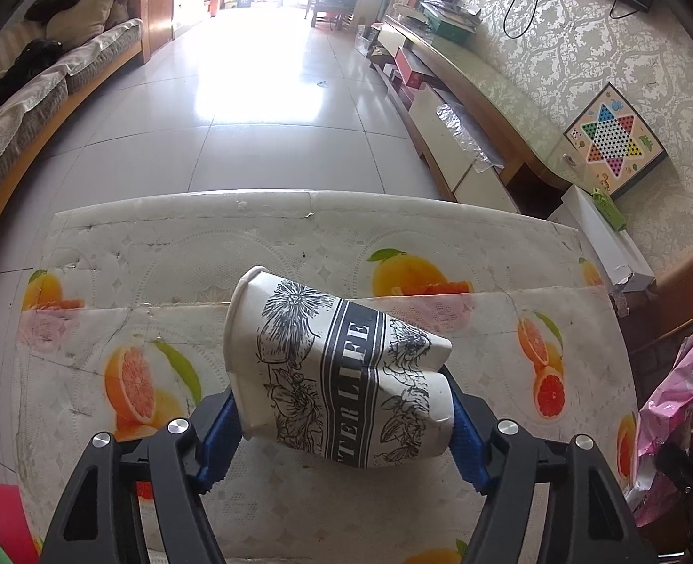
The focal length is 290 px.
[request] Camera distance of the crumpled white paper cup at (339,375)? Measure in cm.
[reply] 8.7
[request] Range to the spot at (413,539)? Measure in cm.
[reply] 9.8
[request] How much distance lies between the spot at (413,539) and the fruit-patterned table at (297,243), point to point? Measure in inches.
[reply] 6.8
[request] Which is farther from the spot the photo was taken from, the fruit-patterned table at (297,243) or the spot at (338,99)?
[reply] spot at (338,99)
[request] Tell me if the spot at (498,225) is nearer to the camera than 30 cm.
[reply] Yes
